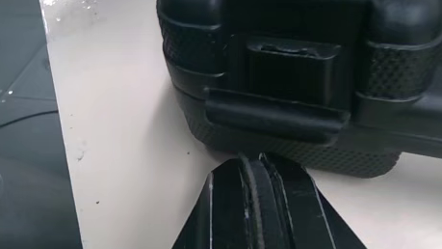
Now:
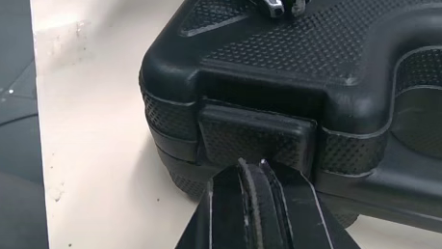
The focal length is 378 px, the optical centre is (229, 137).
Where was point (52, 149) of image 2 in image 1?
[68, 109]
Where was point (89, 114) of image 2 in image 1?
[105, 74]
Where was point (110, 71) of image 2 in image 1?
[123, 33]
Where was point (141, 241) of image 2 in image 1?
[174, 194]
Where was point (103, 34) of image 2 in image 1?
out of view
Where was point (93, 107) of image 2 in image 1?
[109, 67]
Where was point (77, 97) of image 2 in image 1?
[91, 59]
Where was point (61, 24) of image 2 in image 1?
out of view
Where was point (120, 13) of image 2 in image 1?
out of view
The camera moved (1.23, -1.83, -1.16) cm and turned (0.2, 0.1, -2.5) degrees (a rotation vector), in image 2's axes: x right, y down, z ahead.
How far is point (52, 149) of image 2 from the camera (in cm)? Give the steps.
Match in image 1: (68, 109)
Lens distortion: small
With the camera's turn undone = (68, 109) rotated by (-0.2, -0.1, 2.5) degrees = (69, 103)
Shift in y = 103 - 149 = -46 px
Pixels from centre = 103 - 137 = -34 px
Depth = (focal length * move down - pixels from centre * move ahead) / shift = (378 * (-1.83) - (-34) * (-1.16)) / (-46) = (-691.74 - 39.44) / (-46) = -731.18 / (-46) = 15.9 cm
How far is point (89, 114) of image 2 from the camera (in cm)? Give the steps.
Match in image 1: (105, 74)
Lens distortion: small
With the camera's turn undone = (105, 74) rotated by (-0.2, -0.1, 2.5) degrees = (107, 70)
Shift in y = 70 - 114 = -44 px
Pixels from centre = 70 - 137 = -67 px
Depth = (focal length * move down - pixels from centre * move ahead) / shift = (378 * (-1.83) - (-67) * (-1.16)) / (-44) = (-691.74 - 77.72) / (-44) = -769.46 / (-44) = 17.5 cm
